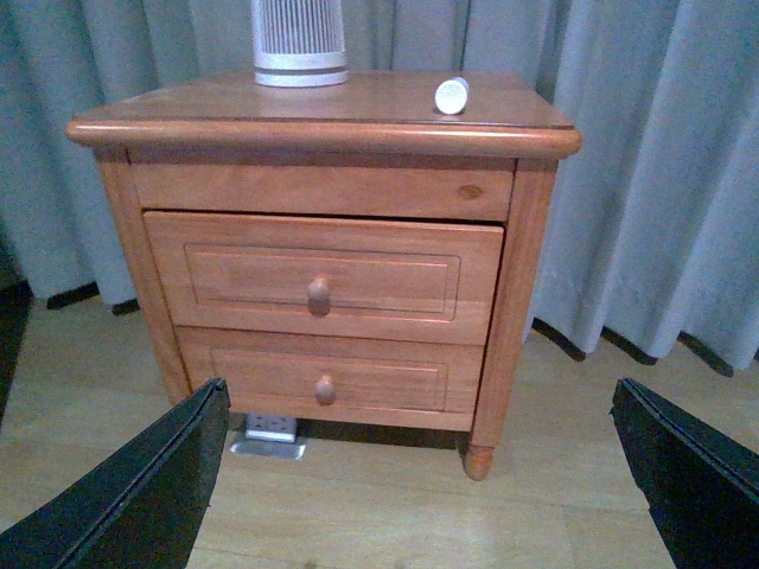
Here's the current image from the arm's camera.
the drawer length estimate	0.37 m.
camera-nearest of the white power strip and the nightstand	The nightstand.
